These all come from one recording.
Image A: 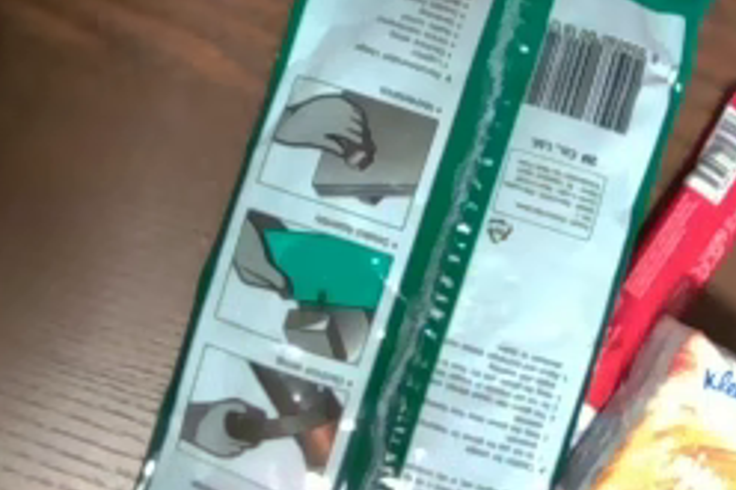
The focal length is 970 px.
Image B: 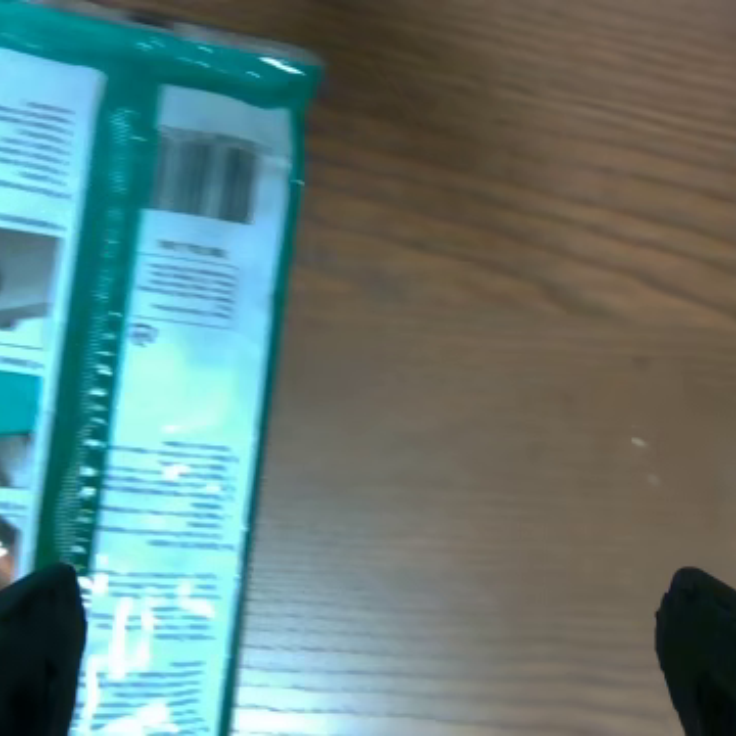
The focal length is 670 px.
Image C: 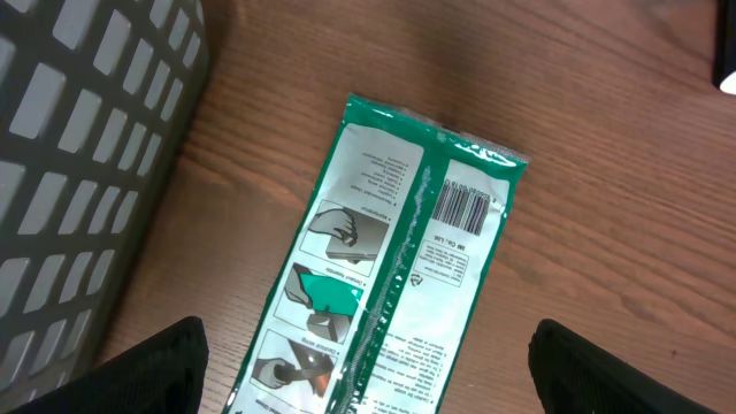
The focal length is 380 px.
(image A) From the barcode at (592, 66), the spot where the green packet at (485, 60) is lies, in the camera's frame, 37mm left, 2mm up and 2mm back.
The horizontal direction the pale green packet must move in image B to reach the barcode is right.
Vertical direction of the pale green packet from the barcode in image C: down
